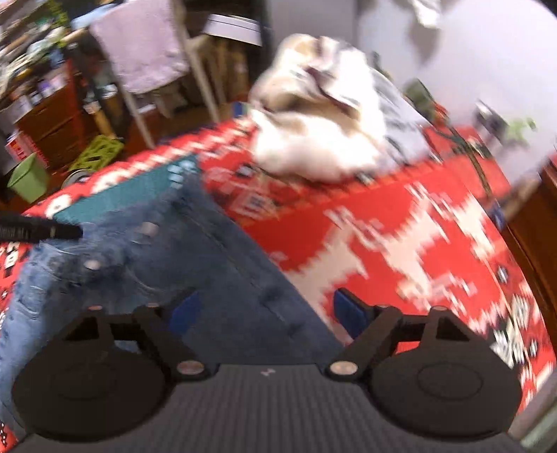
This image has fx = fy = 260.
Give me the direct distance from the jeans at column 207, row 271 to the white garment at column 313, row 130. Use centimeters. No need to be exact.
around 18 cm
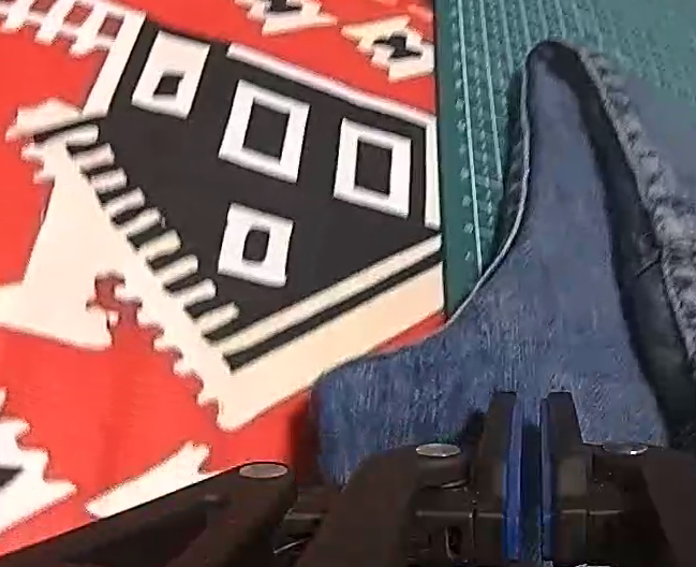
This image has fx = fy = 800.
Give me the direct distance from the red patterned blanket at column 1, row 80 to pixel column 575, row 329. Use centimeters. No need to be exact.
around 16 cm
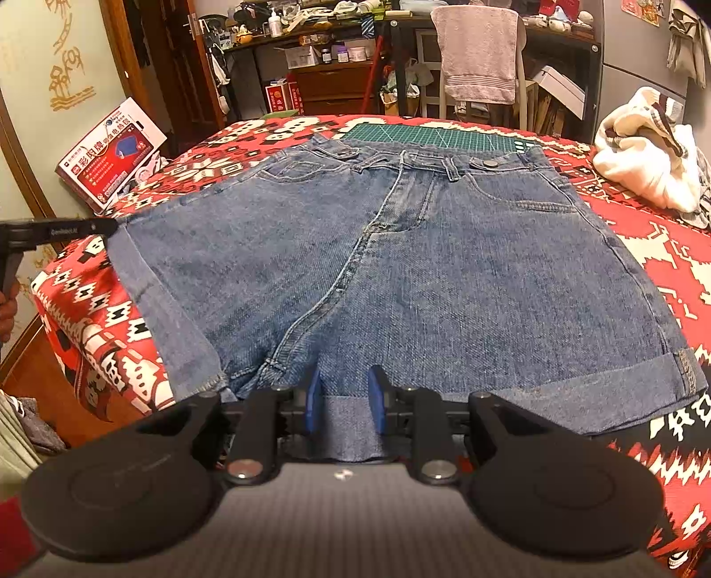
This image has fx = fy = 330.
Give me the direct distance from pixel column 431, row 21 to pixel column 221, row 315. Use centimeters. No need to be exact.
around 154 cm
